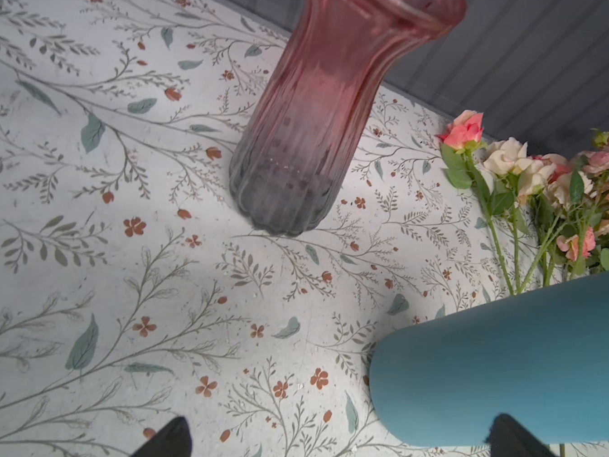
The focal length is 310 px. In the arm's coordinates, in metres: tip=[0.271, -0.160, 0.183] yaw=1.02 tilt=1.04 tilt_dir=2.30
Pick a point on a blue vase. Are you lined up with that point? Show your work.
Blue vase: pixel (604, 355)
Where the gripper would land if lowered vertically: (239, 434)
Offset right in the picture ≈ 0.119 m
Offset up in the picture ≈ 0.028 m
Picture right, in the arm's axes = (cos(yaw), sin(yaw)) = (cos(1.02), sin(1.02)) = (0.523, 0.852)
Picture up, in the arm's axes = (-sin(yaw), cos(yaw)) = (-0.852, 0.523)
Move = offset right · picture right + offset up · picture up = 0.119 · (0.523, 0.852) + 0.028 · (-0.852, 0.523) = (0.038, 0.116) m
Target = tip + move = (0.271, -0.160) + (0.038, 0.116) = (0.309, -0.044) m
Length of the move = √(0.038² + 0.116²) = 0.122 m
Lined up (within 0.02 m)? 0.122 ≥ 0.02, so no
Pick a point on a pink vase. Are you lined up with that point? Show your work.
Pink vase: pixel (362, 25)
Where the gripper would land if lowered vertically: (239, 434)
Offset right in the picture ≈ -0.003 m
Offset up in the picture ≈ 0.162 m
Picture right, in the arm's axes = (cos(yaw), sin(yaw)) = (cos(1.02), sin(1.02)) = (0.523, 0.852)
Picture up, in the arm's axes = (-sin(yaw), cos(yaw)) = (-0.852, 0.523)
Move = offset right · picture right + offset up · picture up = -0.003 · (0.523, 0.852) + 0.162 · (-0.852, 0.523) = (-0.140, 0.082) m
Target = tip + move = (0.271, -0.160) + (-0.140, 0.082) = (0.131, -0.078) m
Length of the move = √((-0.140)² + 0.082²) = 0.162 m
Lined up (within 0.02 m)? 0.162 ≥ 0.02, so no
